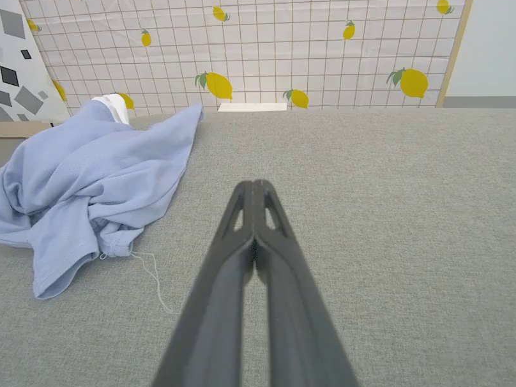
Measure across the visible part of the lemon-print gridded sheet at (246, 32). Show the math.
True size ≈ 123.8 cm
Endpoints: (33, 32), (456, 32)
Size in pixels = 456 - 33 = 423 px
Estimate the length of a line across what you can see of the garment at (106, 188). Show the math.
True size ≈ 13.6 cm
Endpoints: (53, 127), (142, 229)
Size in pixels = sqrt((142 - 53)^2 + (229 - 127)^2) = 135 px
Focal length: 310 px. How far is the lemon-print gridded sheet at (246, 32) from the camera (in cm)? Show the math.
Depth = focal length * true size / size in pixels = 310 * 123.8 / 423 = 90.7 cm
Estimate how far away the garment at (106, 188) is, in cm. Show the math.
Depth = focal length * true size / size in pixels = 310 * 13.6 / 135 = 31.2 cm
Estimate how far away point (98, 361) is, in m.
0.214
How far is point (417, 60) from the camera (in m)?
0.871
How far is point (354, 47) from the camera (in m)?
0.873
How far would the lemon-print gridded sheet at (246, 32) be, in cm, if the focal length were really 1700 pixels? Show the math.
Depth = focal length * true size / size in pixels = 1700 * 123.8 / 423 = 497.5 cm
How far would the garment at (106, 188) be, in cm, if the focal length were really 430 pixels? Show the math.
Depth = focal length * true size / size in pixels = 430 * 13.6 / 135 = 43.3 cm
